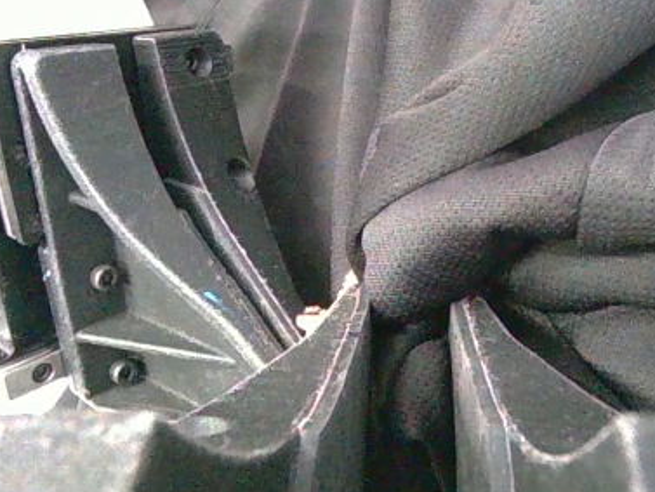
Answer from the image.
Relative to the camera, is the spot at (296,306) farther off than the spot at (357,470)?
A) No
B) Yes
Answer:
B
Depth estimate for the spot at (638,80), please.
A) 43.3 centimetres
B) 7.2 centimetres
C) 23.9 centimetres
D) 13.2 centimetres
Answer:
D
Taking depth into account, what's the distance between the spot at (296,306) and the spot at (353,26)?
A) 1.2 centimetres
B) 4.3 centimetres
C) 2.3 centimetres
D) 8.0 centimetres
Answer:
D
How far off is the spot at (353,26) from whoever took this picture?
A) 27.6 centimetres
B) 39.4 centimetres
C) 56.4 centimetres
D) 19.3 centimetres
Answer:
D
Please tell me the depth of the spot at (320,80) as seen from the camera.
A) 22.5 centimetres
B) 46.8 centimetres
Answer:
A
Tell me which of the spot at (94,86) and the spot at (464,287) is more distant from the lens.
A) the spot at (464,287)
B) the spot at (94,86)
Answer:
B
